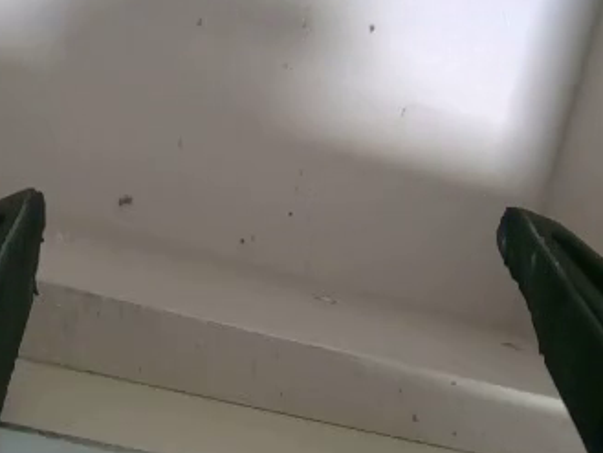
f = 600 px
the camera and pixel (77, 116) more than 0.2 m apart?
yes
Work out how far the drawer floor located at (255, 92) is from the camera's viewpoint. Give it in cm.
The camera sees the drawer floor located at (255, 92) at a depth of 27.5 cm.
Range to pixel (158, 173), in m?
Pixel (158, 173) has a depth from the camera of 0.268 m.
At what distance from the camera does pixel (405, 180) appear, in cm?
Seen from the camera, pixel (405, 180) lies at a depth of 29.4 cm.
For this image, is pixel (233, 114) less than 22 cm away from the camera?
no
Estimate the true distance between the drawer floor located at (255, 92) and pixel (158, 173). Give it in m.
From the drawer floor located at (255, 92) to pixel (158, 173) it is 0.058 m.
